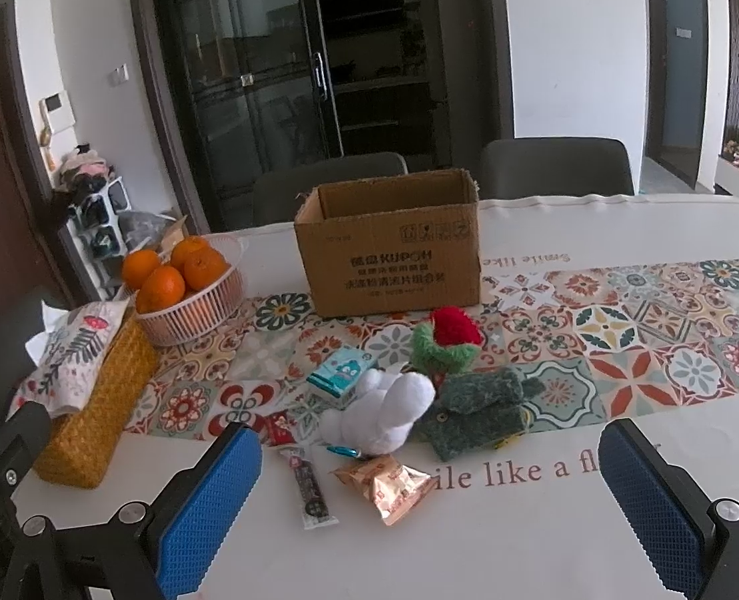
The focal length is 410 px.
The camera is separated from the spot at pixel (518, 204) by 80.4 centimetres.
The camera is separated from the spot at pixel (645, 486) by 7.1 centimetres.
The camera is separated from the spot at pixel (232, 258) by 74.2 centimetres.
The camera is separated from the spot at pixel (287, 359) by 53.7 centimetres.
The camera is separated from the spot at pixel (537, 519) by 29.6 centimetres.
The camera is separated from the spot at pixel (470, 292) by 53.4 centimetres.
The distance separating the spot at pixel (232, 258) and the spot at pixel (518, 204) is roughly 58.4 centimetres.
